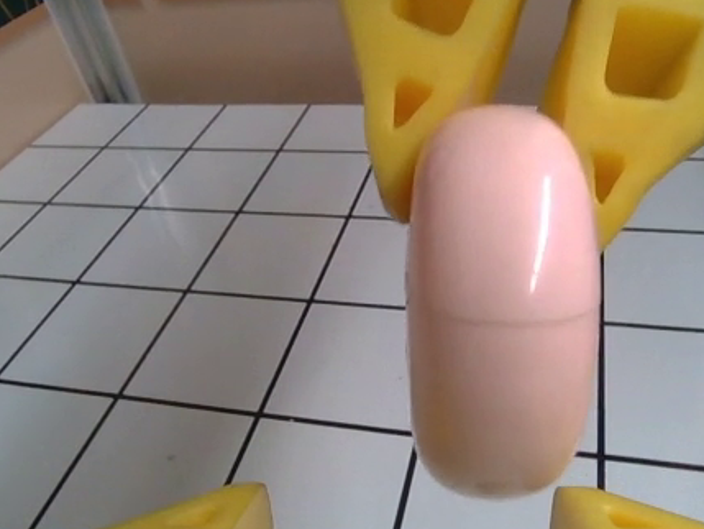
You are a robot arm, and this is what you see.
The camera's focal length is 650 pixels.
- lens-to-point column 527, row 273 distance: 6.9 cm.
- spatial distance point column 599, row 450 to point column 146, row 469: 25.7 cm.
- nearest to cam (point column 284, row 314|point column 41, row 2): Point column 284, row 314.
